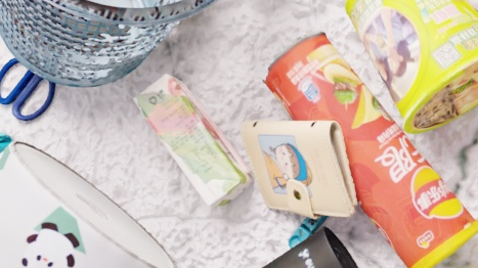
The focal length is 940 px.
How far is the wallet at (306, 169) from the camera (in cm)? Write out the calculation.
Opposite edges: (243, 124), (352, 214)
Real size ≈ 12.0 cm
Size in the image = √((352 − 243)² + (214 − 124)²) = 141 px
Distance from the camera = focal length × real size ÷ size in the image = 940 × 12.0 ÷ 141 = 80.0 cm
